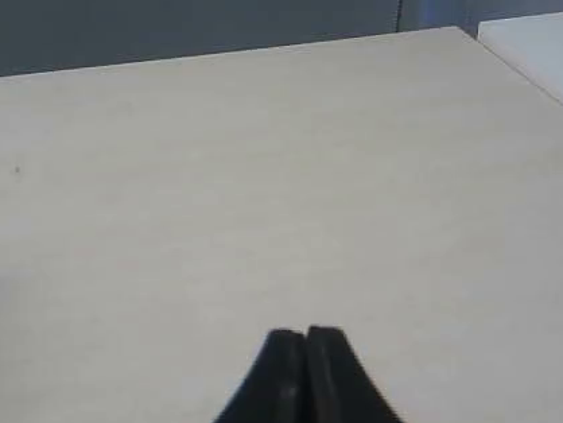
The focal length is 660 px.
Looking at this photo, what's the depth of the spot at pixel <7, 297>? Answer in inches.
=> 15.5 in
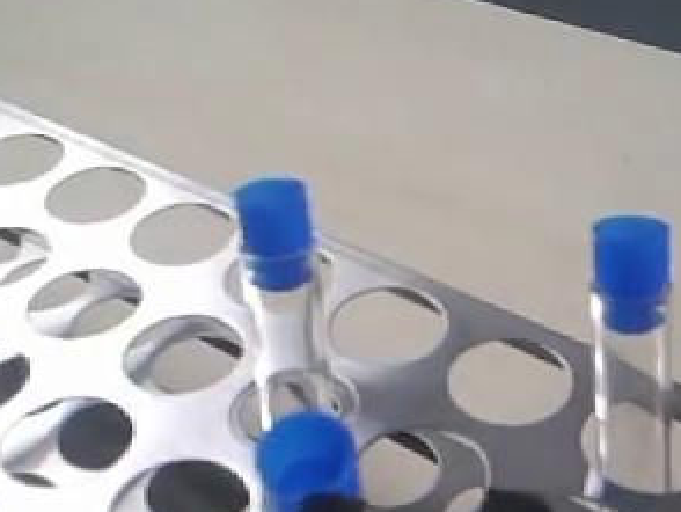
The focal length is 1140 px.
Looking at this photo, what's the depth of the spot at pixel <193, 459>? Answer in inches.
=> 7.3 in
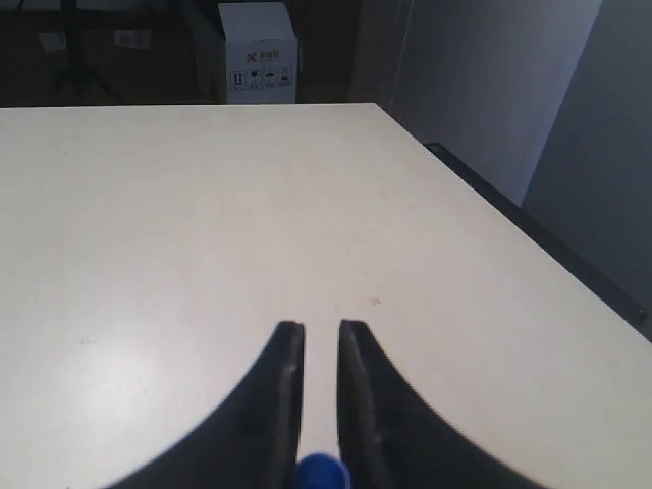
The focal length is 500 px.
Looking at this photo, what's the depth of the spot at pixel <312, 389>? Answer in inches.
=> 3.4 in
